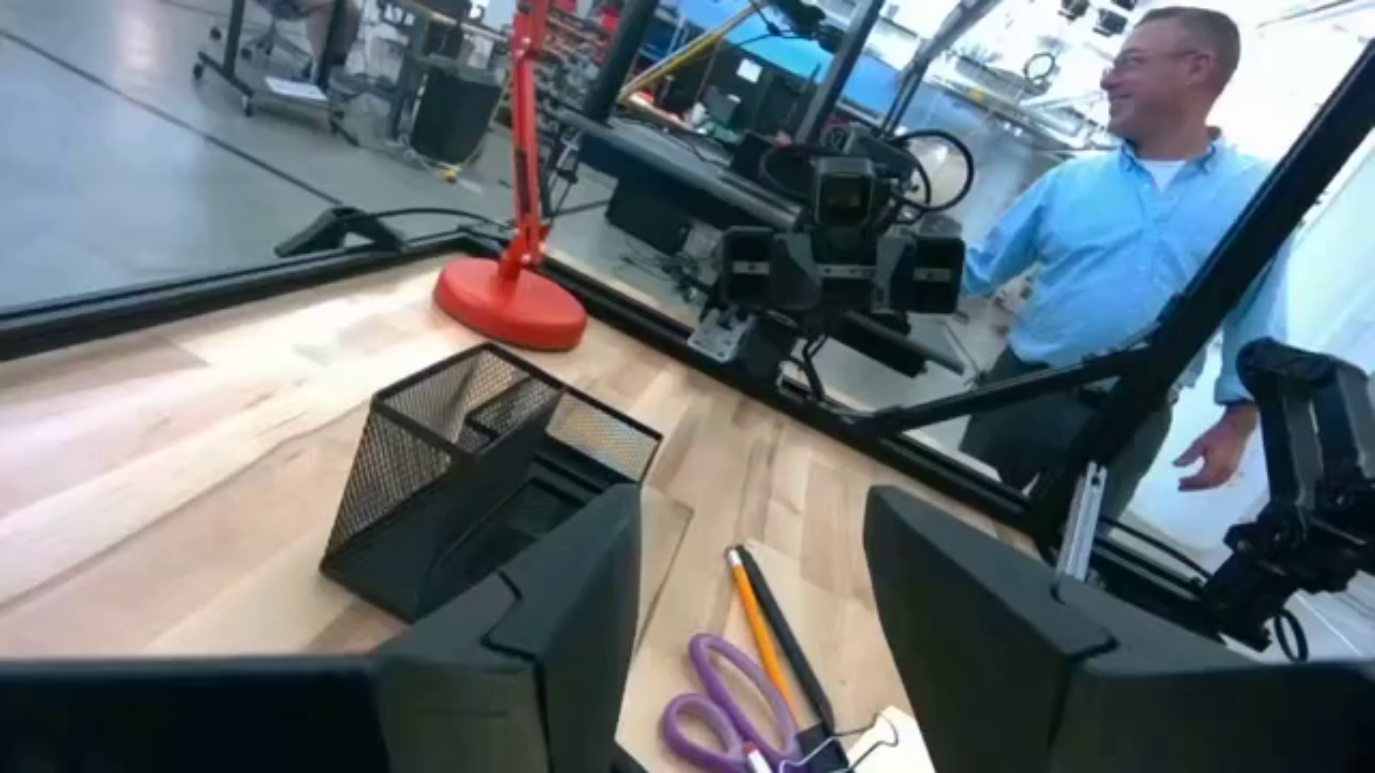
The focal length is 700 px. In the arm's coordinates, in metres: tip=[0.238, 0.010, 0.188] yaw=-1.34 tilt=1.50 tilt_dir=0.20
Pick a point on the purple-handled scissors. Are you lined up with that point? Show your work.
Purple-handled scissors: pixel (714, 707)
Spot straight below the gripper: below the image
Error right in the image ≈ 0.091 m
Error up in the image ≈ 0.161 m
Image right, in the arm's axes = (cos(yaw), sin(yaw)) = (cos(-1.34), sin(-1.34)) = (0.229, -0.973)
Image up, in the arm's axes = (-sin(yaw), cos(yaw)) = (0.973, 0.229)
Move = error right * image right + error up * image up = 0.091 * (0.229, -0.973) + 0.161 * (0.973, 0.229) = (0.177, -0.052) m
Target = tip + move = (0.238, 0.010) + (0.177, -0.052) = (0.415, -0.042) m
Distance to move = sqrt(0.177^2 + (-0.052)^2) = 0.184 m
Lined up (within 0.02 m)? 0.184 >= 0.02, so no
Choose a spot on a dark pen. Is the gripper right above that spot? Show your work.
Dark pen: pixel (770, 608)
Spot straight below the gripper: below the image
Error right in the image ≈ 0.133 m
Error up in the image ≈ 0.253 m
Image right, in the arm's axes = (cos(yaw), sin(yaw)) = (cos(-1.34), sin(-1.34)) = (0.229, -0.973)
Image up, in the arm's axes = (-sin(yaw), cos(yaw)) = (0.973, 0.229)
Move = error right * image right + error up * image up = 0.133 * (0.229, -0.973) + 0.253 * (0.973, 0.229) = (0.277, -0.071) m
Target = tip + move = (0.238, 0.010) + (0.277, -0.071) = (0.515, -0.061) m
Distance to move = sqrt(0.277^2 + (-0.071)^2) = 0.286 m
Lined up (within 0.02 m)? 0.286 >= 0.02, so no
